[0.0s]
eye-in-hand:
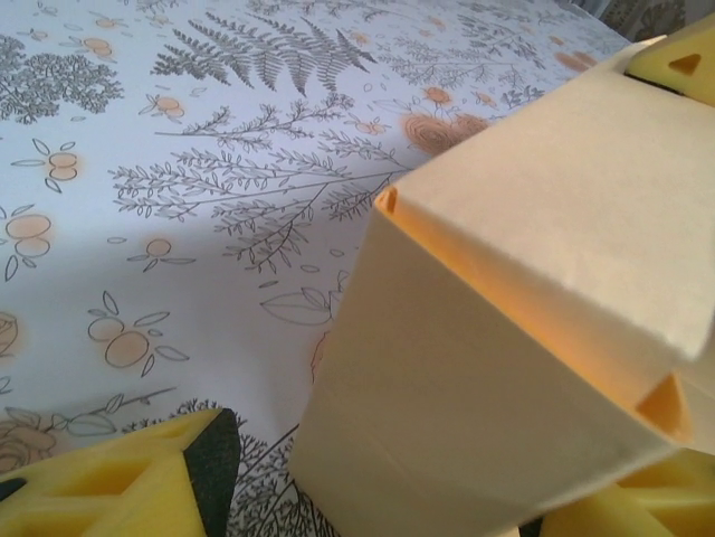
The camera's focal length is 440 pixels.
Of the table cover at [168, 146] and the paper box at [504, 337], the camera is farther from the table cover.
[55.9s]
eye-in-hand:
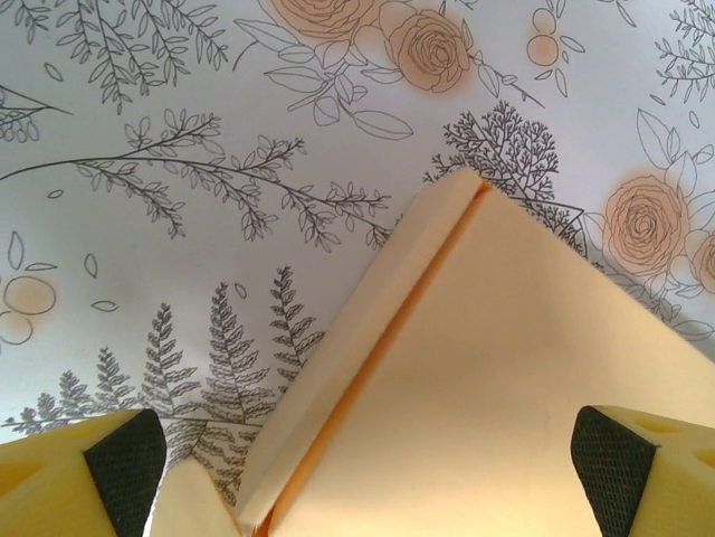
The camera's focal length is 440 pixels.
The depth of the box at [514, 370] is 11.2 centimetres.
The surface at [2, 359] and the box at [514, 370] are 14.1 centimetres apart.
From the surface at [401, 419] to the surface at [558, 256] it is 5.9 centimetres.
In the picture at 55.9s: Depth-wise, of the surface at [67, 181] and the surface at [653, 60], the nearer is the surface at [67, 181].
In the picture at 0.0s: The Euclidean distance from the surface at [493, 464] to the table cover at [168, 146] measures 19.1 centimetres.
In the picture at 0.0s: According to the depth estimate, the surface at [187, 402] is 13.1 centimetres from the camera.
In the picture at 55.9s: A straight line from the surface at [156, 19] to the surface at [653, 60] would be 17.7 centimetres long.
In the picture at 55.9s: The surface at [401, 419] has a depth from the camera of 10.5 centimetres.
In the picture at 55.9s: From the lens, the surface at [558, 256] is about 11.4 centimetres away.
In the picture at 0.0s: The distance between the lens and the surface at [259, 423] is 13.3 centimetres.
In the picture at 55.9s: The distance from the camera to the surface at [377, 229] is 14.5 centimetres.
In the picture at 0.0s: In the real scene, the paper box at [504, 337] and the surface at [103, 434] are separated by 11.6 centimetres, point to point.
